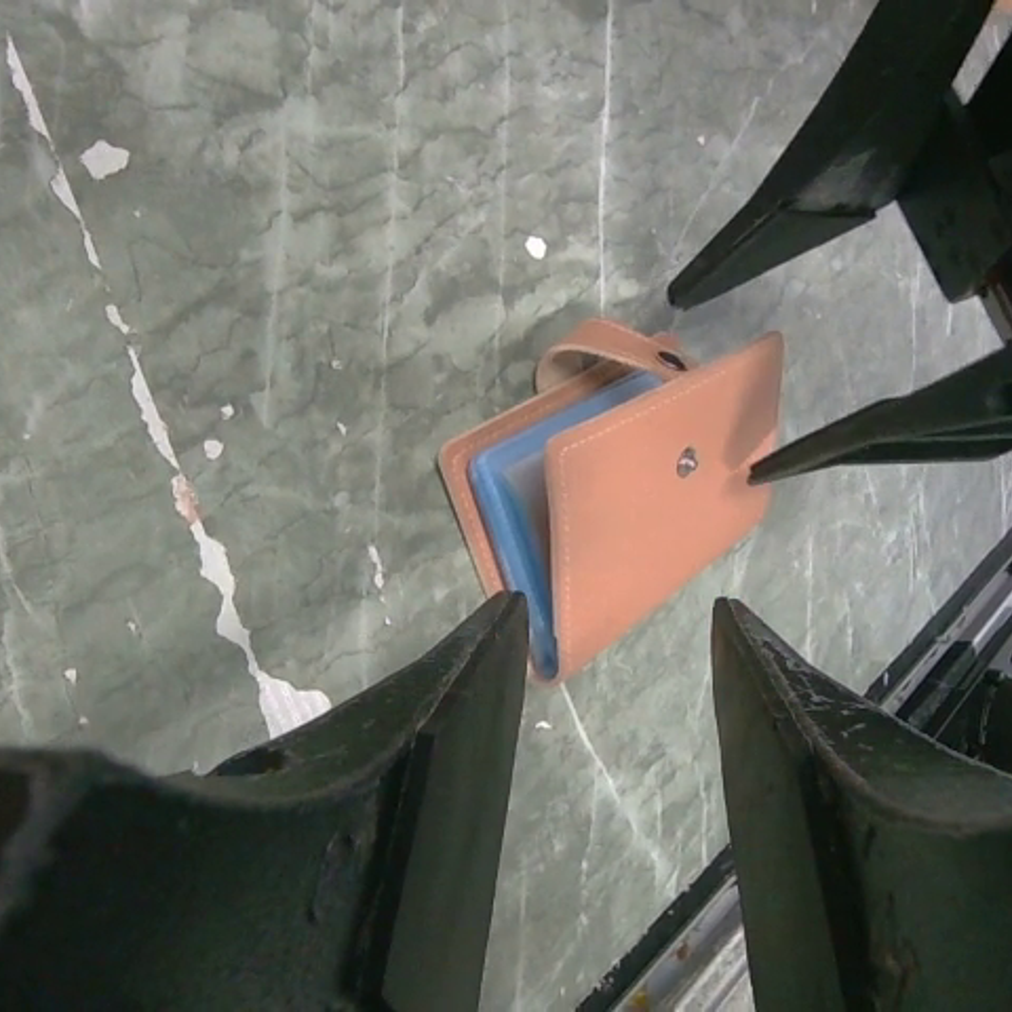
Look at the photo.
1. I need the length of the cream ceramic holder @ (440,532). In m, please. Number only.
cream ceramic holder not found
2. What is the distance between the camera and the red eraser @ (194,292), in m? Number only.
no red eraser in view
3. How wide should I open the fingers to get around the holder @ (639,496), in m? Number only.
0.082
